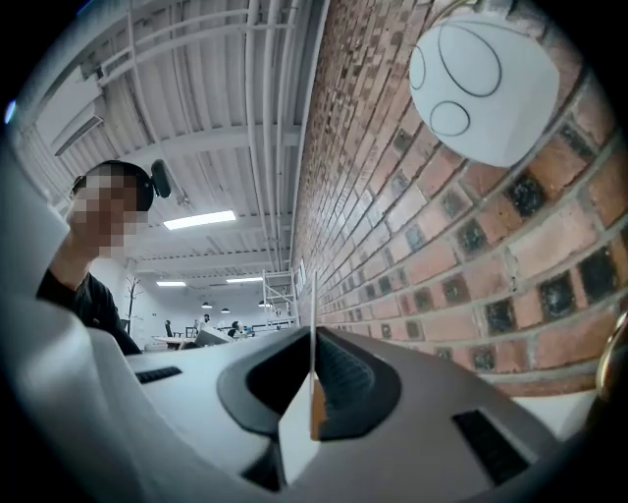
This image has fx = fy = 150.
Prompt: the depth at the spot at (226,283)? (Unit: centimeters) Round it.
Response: Roughly 460 cm from the viewpoint.

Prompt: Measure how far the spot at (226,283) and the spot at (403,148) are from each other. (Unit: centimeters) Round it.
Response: I get 555 cm.

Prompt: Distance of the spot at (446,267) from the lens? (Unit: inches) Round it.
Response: Somewhere near 8 in.

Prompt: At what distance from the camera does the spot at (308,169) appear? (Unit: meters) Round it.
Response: Roughly 1.12 m.

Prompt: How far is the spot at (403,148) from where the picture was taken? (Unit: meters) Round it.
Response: That's 0.25 m.

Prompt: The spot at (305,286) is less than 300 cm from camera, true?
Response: Yes

